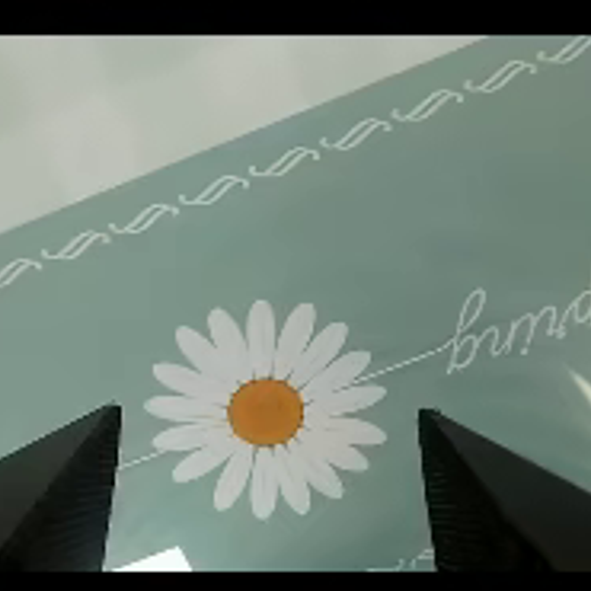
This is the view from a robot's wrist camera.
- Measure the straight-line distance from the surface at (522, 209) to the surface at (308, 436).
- 151 mm
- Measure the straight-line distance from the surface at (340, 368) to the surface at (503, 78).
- 154 mm
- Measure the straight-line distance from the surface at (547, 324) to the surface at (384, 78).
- 143 mm
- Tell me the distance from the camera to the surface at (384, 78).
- 343 mm
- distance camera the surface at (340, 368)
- 377 mm
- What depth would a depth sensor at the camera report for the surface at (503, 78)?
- 348 mm
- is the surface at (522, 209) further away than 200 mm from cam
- yes
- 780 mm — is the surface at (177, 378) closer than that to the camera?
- yes
